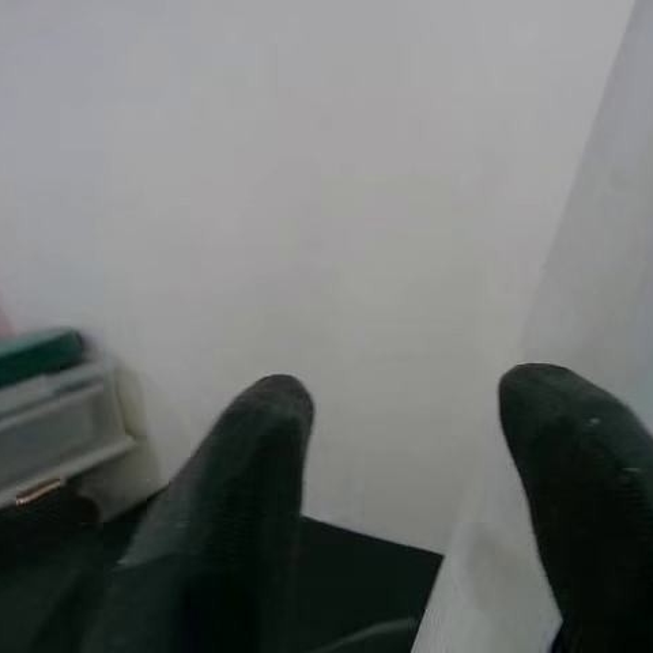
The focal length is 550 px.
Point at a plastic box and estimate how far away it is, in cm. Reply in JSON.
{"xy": [36, 431], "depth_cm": 86.9}
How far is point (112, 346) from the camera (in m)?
0.895
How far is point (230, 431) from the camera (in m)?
0.076
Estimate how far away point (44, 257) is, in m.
0.894
